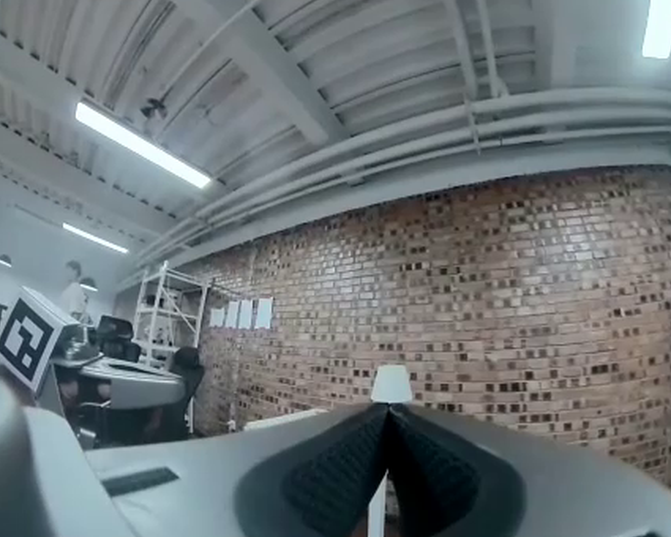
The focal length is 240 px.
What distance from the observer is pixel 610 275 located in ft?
2.509

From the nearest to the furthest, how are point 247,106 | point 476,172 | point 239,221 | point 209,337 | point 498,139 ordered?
1. point 498,139
2. point 476,172
3. point 247,106
4. point 209,337
5. point 239,221

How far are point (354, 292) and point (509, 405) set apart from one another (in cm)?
120.7

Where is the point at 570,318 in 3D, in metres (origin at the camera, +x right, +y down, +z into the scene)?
(1.217, 0.256, 0.853)

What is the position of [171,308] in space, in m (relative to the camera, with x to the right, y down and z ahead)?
(-2.106, 0.478, 2.841)

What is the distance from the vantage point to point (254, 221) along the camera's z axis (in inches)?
108.22

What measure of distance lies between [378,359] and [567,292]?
120.2cm

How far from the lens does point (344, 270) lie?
1803 millimetres

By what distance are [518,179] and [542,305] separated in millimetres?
877

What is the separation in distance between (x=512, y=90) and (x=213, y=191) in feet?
10.298

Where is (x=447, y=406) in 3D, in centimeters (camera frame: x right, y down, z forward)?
(59.3, 77.4, 109.5)

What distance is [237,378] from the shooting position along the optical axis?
6.941 ft

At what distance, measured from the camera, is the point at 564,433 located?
682 millimetres

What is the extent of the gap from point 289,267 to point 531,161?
209.3 cm

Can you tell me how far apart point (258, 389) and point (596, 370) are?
238.8cm

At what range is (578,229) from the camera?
939 millimetres

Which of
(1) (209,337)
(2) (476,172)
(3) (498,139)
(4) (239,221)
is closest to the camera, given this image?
(3) (498,139)

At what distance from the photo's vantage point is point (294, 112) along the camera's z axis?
1.437 metres

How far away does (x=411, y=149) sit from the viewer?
1.414 meters

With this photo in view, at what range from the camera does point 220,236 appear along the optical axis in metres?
3.180

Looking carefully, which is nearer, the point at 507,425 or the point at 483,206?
the point at 507,425

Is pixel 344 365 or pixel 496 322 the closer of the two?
pixel 496 322

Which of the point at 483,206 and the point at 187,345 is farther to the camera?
the point at 187,345
